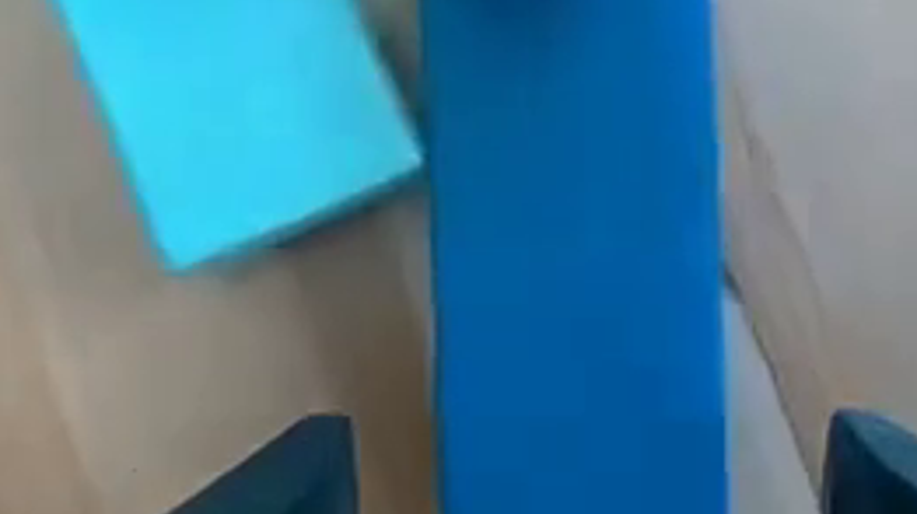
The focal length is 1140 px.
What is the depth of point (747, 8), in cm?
13.0
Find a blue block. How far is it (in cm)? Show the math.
Position in the image: (568, 40)
Opposite edges: (434, 254), (720, 243)
Size in the image = sqrt((720 - 434)^2 + (254 - 243)^2) = 286 px
True size ≈ 2.9 cm
Distance = focal length * true size / size in the image = 1140 * 2.9 / 286 = 11.6 cm
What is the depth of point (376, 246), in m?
0.134
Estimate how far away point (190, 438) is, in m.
0.136
